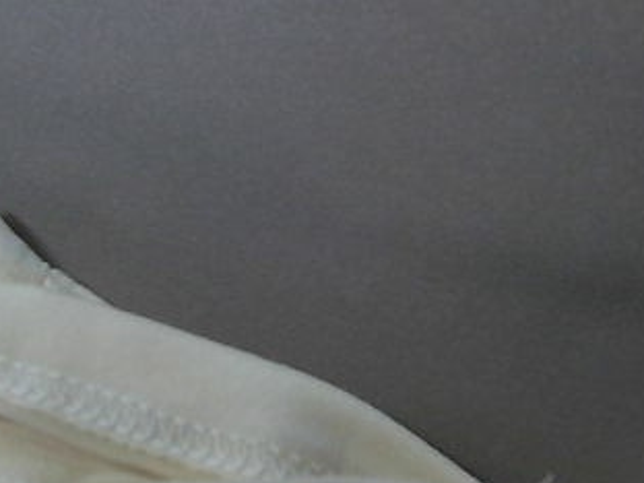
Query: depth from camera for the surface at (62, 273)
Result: about 18.6 cm
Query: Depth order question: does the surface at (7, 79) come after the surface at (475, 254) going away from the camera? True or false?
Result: true
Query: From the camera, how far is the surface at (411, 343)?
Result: about 16.4 cm
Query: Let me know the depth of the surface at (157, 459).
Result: about 16.9 cm
